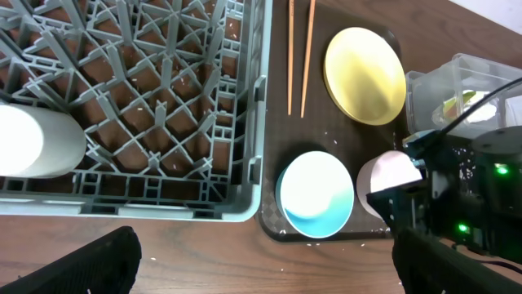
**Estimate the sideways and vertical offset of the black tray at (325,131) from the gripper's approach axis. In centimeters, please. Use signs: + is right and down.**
(10.4, 10.1)

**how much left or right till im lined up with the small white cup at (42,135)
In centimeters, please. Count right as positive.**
-18.6

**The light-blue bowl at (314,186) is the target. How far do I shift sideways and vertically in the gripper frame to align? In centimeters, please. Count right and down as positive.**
(8.0, 16.4)

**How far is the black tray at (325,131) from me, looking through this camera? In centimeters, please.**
44.5

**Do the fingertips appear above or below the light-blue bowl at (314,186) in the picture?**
below

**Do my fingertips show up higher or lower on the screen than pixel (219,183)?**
lower

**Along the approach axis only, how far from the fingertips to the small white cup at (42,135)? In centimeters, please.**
13.3

